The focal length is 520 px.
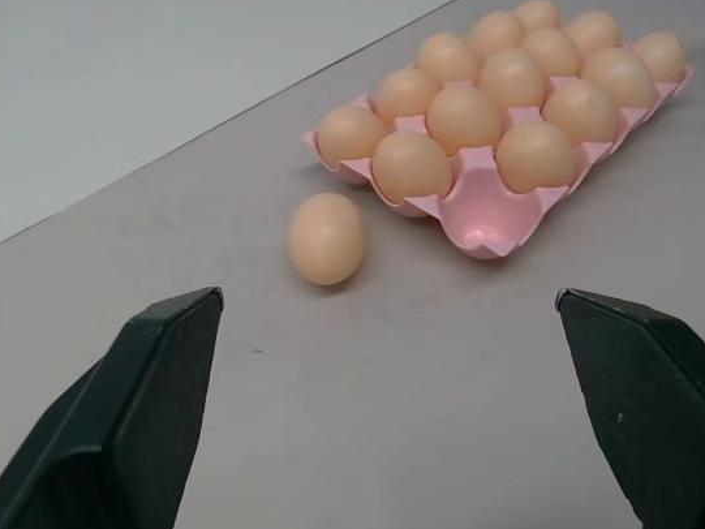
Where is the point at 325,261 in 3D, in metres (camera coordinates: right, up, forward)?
(-0.012, 0.001, 0.228)

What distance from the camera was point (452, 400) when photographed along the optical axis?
0.644 ft

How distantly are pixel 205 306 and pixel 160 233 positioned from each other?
0.640 feet

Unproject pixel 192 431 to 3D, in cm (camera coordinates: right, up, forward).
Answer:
(-2.6, -2.7, 8.1)

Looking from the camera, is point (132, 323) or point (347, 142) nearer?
point (132, 323)

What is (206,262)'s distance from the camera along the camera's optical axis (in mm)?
253

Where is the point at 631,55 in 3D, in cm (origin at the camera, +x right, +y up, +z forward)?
(16.0, 12.0, 30.0)

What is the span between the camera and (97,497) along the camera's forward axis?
0.059 m

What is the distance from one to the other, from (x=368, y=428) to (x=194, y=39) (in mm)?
370

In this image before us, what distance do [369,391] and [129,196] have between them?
0.185m

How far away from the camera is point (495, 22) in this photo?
339 millimetres

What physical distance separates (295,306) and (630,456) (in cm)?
16.8

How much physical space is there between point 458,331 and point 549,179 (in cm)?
9.3

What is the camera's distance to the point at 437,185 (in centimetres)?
25.5

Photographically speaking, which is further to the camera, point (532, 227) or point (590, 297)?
point (532, 227)

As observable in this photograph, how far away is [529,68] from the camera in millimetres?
296

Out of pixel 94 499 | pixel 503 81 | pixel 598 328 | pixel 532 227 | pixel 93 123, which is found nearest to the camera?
pixel 94 499

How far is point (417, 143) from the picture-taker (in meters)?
0.254

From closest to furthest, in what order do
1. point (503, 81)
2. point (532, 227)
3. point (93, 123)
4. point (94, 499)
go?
point (94, 499)
point (532, 227)
point (503, 81)
point (93, 123)

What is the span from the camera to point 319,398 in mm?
199

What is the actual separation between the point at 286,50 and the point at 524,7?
17.8 cm

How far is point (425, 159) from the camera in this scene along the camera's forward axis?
253 millimetres

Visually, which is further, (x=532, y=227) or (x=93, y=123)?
(x=93, y=123)
